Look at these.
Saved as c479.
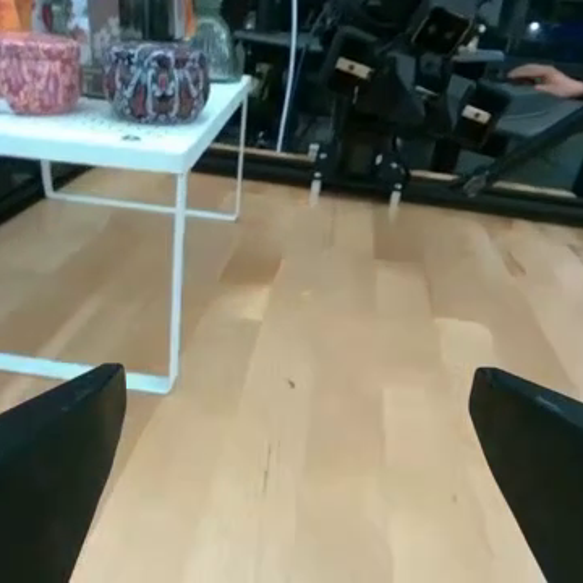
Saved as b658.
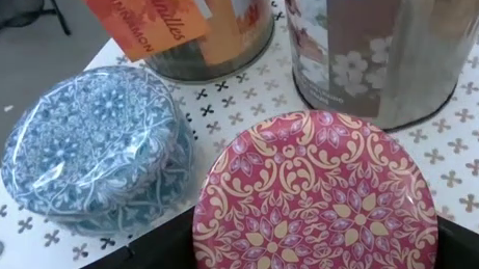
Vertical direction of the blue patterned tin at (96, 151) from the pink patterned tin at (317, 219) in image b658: up
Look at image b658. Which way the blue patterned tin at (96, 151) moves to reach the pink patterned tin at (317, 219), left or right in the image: right.
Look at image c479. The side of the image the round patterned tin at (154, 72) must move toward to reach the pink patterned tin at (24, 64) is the left.
